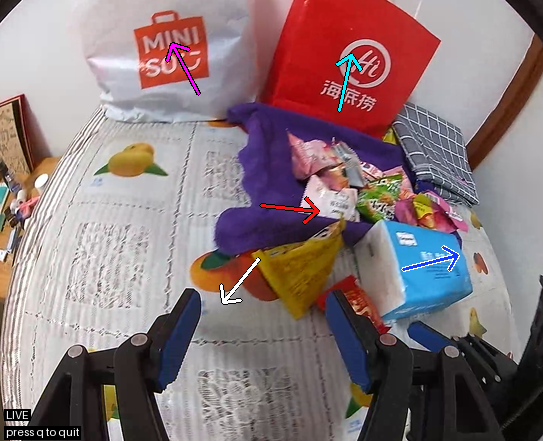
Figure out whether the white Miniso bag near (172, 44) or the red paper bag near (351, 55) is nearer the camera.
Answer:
white Miniso bag
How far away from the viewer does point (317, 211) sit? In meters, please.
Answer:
0.244
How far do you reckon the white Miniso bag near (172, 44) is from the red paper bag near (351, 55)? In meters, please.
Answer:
0.243
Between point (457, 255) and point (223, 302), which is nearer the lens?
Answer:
point (223, 302)
